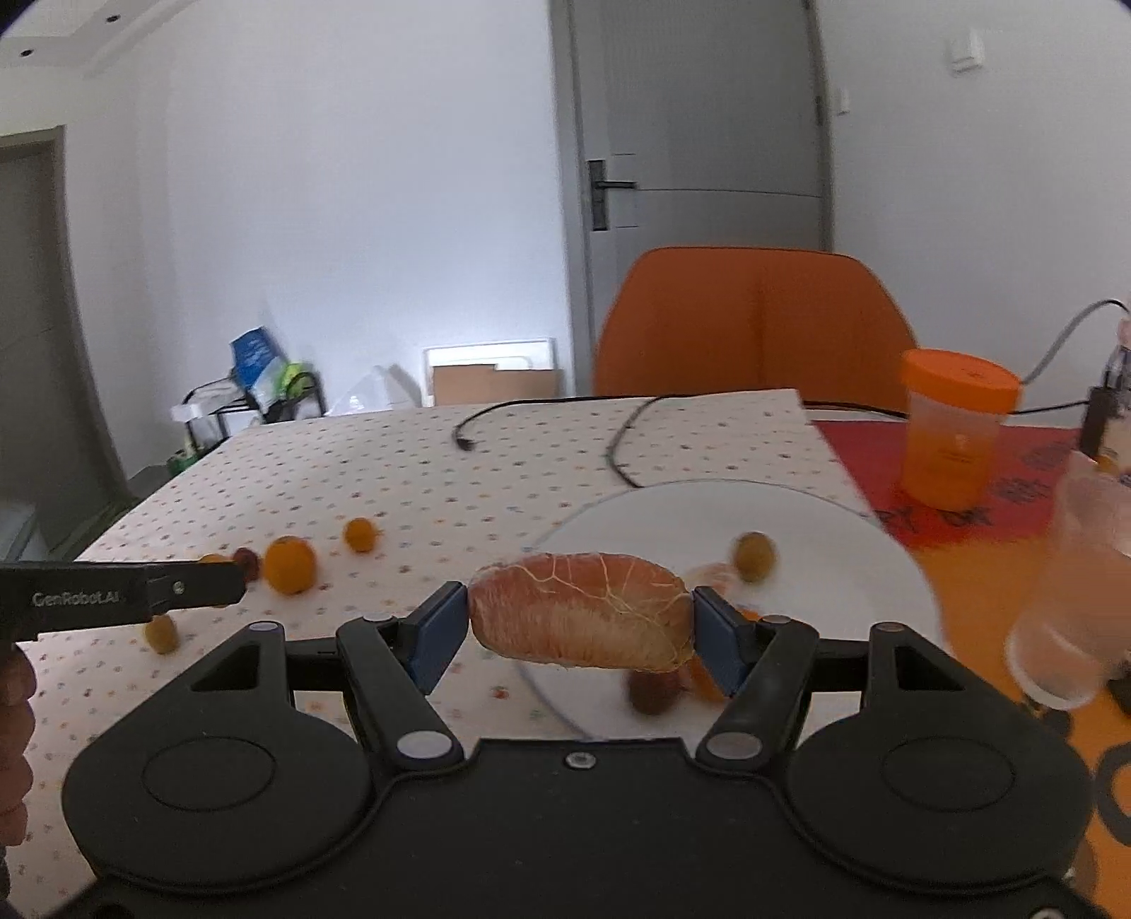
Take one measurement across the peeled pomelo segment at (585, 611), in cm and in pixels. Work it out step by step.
True size ~ 3.0 cm
Opposite edges: (581, 668), (590, 553)
Size in the image = sqrt((590 - 581)**2 + (668 - 553)**2) = 115 px
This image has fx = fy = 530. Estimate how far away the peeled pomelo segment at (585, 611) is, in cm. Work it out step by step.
Distance from the camera = focal length * true size / size in the image = 530 * 3.0 / 115 = 13.8 cm
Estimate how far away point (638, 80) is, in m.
1.332
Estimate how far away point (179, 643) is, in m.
0.255
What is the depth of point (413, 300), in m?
1.724
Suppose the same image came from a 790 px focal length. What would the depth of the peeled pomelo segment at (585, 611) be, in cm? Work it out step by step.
Distance from the camera = focal length * true size / size in the image = 790 * 3.0 / 115 = 20.6 cm
